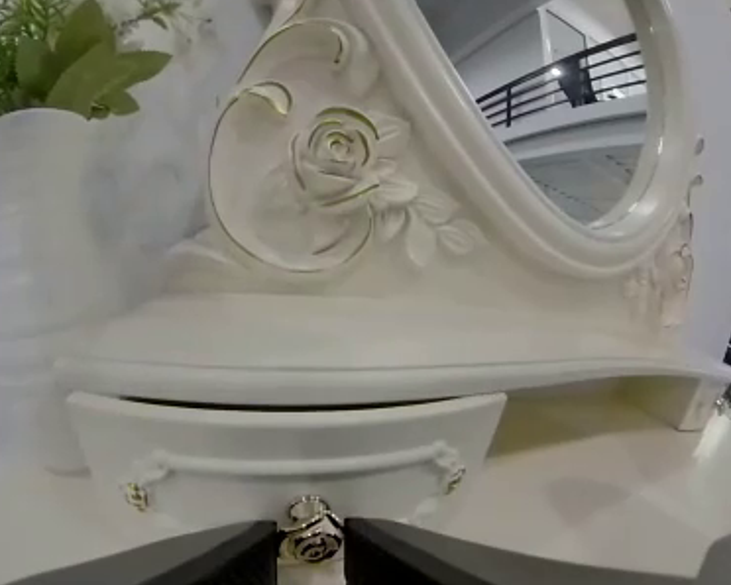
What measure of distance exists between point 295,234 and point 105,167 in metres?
0.165

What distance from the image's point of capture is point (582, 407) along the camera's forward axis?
29.2cm

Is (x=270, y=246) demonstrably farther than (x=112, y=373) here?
Yes

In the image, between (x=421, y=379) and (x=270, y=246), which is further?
(x=270, y=246)

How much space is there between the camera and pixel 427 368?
0.105 meters

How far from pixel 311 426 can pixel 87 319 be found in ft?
0.435

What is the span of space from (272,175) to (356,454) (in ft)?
0.589

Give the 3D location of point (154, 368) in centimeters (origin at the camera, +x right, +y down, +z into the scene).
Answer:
(-6.7, 2.2, 7.8)

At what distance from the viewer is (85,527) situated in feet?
0.254

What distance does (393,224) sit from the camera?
23.3 centimetres

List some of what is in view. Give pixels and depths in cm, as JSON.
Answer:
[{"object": "raised shelf", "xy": [388, 362], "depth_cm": 10.2}, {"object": "small metal knob", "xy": [311, 534], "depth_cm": 7.8}]

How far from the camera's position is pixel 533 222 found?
25.5 cm

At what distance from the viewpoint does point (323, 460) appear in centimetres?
8.9

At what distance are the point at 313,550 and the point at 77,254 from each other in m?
0.183

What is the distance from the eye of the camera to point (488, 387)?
0.380ft

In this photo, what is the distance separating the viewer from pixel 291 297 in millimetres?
213

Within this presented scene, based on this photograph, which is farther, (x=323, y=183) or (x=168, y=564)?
(x=323, y=183)

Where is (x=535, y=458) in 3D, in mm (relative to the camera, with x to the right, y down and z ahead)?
(143, 124, 204)
